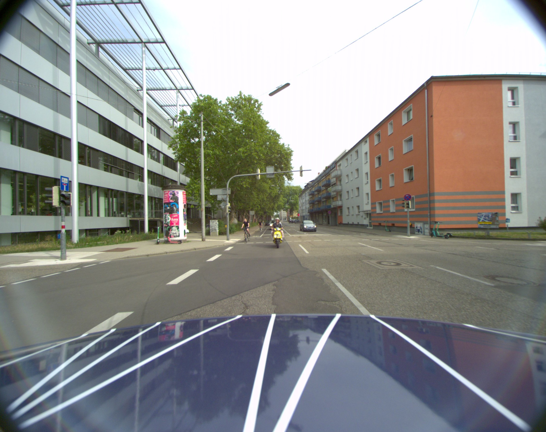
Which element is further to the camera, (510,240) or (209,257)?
(510,240)

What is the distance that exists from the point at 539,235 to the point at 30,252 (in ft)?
105

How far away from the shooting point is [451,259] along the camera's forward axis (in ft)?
26.0

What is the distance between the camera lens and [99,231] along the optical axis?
19673 millimetres

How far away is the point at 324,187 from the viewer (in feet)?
149

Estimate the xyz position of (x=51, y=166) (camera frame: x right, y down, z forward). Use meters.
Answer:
(-17.74, -4.15, 15.31)

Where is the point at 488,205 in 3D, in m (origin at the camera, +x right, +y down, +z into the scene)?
(16.72, -1.01, 14.96)

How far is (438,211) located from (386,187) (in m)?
7.02

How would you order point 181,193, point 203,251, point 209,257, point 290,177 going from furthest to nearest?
point 290,177 → point 181,193 → point 203,251 → point 209,257

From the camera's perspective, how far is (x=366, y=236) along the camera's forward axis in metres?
19.9

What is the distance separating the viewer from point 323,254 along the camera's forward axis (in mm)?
9604

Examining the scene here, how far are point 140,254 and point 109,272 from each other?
3546 mm

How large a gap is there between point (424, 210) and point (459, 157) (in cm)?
461

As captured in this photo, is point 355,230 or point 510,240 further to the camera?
point 355,230

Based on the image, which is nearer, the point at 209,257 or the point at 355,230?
the point at 209,257

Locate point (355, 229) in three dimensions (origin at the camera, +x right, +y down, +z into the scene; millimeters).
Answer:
(12610, 1695, 29661)

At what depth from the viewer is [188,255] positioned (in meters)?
10.2

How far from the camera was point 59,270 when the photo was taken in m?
7.40

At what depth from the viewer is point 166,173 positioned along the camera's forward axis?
3192cm

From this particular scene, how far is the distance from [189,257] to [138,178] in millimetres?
22991

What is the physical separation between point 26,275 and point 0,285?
1.45 metres

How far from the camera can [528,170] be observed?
49.1 feet

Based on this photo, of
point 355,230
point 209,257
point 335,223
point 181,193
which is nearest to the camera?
point 209,257
